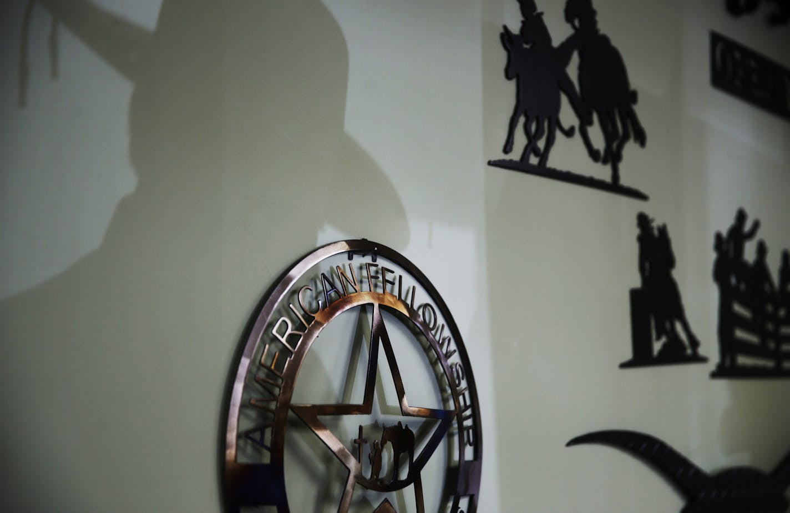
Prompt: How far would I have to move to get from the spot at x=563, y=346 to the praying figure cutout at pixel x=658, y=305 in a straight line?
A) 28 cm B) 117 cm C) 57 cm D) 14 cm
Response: A

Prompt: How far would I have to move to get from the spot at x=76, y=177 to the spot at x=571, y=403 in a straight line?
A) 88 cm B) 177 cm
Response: A

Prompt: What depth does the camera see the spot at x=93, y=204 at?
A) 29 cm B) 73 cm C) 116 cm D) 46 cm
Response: C

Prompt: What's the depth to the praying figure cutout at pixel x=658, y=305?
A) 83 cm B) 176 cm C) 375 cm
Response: B

